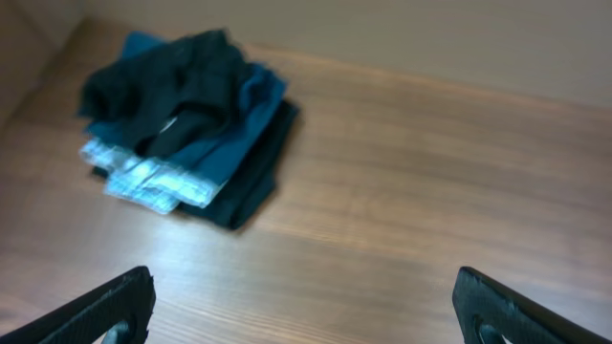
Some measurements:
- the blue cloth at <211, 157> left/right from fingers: Left: 134 mm
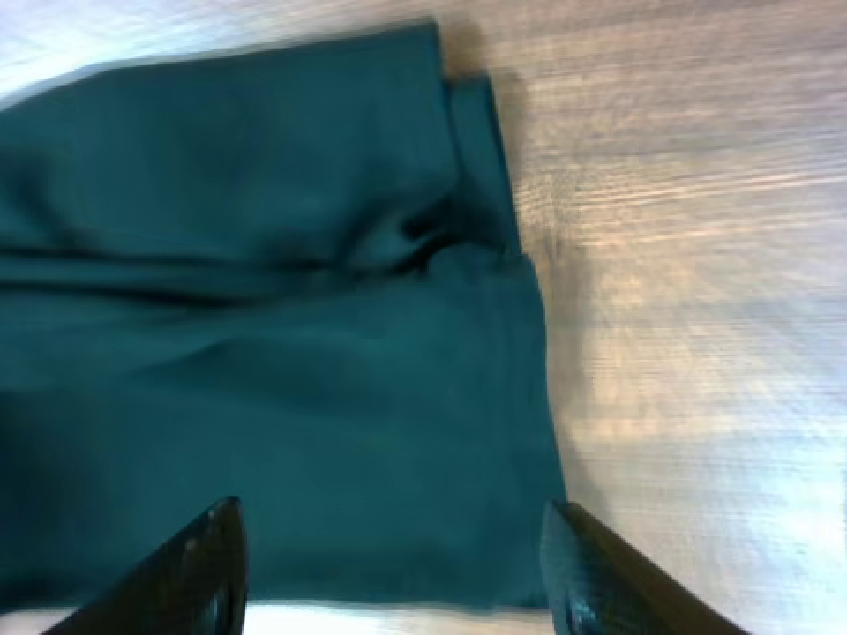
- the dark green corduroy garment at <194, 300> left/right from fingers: Left: 92 mm
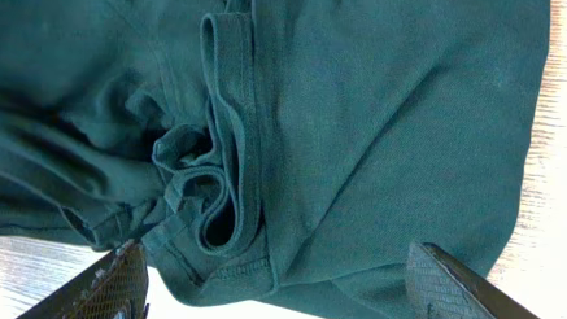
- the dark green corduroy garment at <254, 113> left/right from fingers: Left: 16 mm
